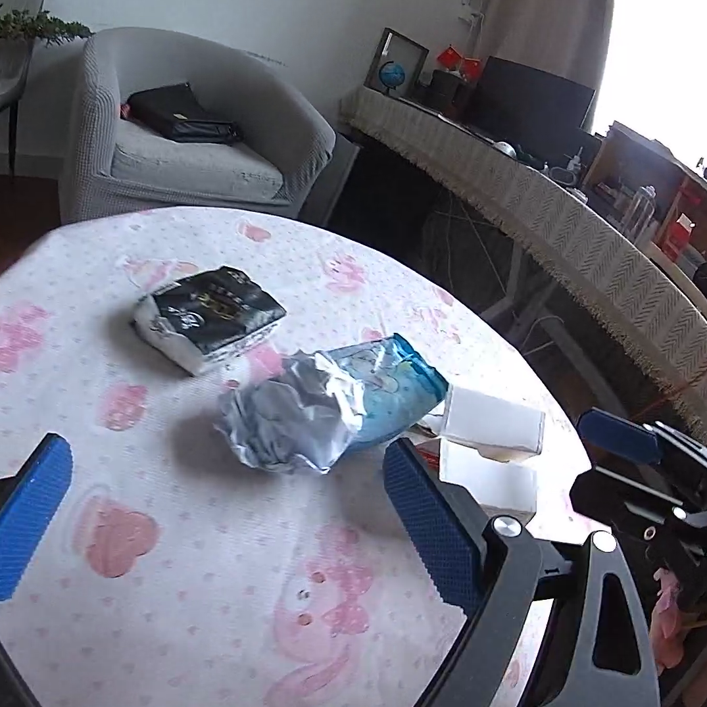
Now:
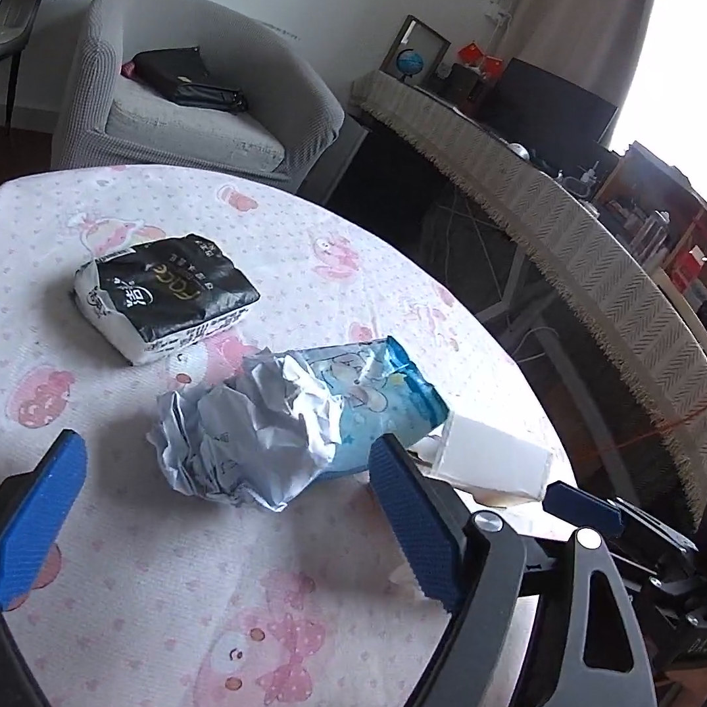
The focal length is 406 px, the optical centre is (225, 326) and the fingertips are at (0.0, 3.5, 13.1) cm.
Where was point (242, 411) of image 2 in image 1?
[288, 397]
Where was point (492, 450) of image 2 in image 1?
[491, 414]
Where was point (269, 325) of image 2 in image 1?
[295, 336]
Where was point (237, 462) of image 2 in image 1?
[288, 436]
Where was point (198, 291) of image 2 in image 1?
[238, 312]
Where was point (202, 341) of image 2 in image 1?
[244, 352]
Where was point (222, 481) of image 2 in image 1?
[279, 452]
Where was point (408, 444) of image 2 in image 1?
[418, 418]
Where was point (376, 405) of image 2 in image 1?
[390, 387]
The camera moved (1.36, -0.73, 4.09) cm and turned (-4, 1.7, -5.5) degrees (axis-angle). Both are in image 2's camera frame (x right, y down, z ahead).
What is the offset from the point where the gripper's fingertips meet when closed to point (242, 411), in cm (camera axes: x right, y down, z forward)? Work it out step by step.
Match in image 1: (288, 397)
Lens distortion: small
With the camera's turn undone = (288, 397) rotated by (4, -1.7, 5.5) degrees = (270, 373)
Parallax in y = 373 − 411 = -38 px
Pixels from centre = 373 − 326 = 47 px
Depth = (focal length × move down − pixels from centre × move ahead) ÷ parallax = (406 × (-0.73) − 47 × 4.09) ÷ (-38) = (-296.38 − 192.23) ÷ (-38) = -488.61 ÷ (-38) = 12.9 cm
Right of the camera = (x − centre x) × depth ÷ focal length = (242 − 225) × 12.9 ÷ 406 = 0.5 cm
Down from the camera = (y − centre y) × depth ÷ focal length = (411 − 326) × 12.9 ÷ 406 = 2.7 cm
From the fingertips = (right, down, depth) − fingertips = (0.5, 2.7, 12.9) − (0.0, 3.5, 13.1) = (0.5, -0.8, -0.2) cm
Is that point where the fingertips would close? yes
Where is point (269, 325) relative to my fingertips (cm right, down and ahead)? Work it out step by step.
Match in image 1: (295, 336)
Lens distortion: small
With the camera's turn undone = (295, 336) rotated by (4, -1.7, 5.5) degrees = (283, 314)
Parallax in x = 283 − 269 = 14 px
Pixels from centre = 283 − 225 = 58 px
Depth = (focal length × move right − pixels from centre × move ahead) ÷ parallax = (406 × 1.36 − 58 × 4.09) ÷ 14 = (552.16 − 237.22) ÷ 14 = 314.94 ÷ 14 = 22.5 cm
Right of the camera = (x − centre x) × depth ÷ focal length = (269 − 225) × 22.5 ÷ 406 = 2.4 cm
Down from the camera = (y − centre y) × depth ÷ focal length = (325 − 326) × 22.5 ÷ 406 = -0.1 cm
From the fingertips = (right, down, depth) − fingertips = (2.4, -0.1, 22.5) − (0.0, 3.5, 13.1) = (2.4, -3.6, 9.4) cm
Is that point where the fingertips would close? no
